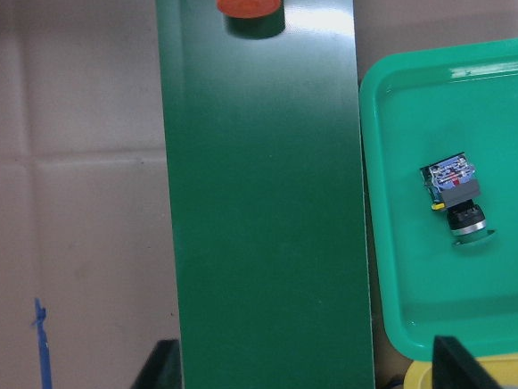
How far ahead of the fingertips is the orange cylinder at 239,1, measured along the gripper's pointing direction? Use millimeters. The orange cylinder at 239,1: 141 millimeters.
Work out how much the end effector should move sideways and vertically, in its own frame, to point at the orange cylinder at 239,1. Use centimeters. The gripper should go 3.6 centimeters left and 18.2 centimeters up.
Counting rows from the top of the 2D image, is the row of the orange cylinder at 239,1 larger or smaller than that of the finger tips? The row number is smaller for the orange cylinder at 239,1.
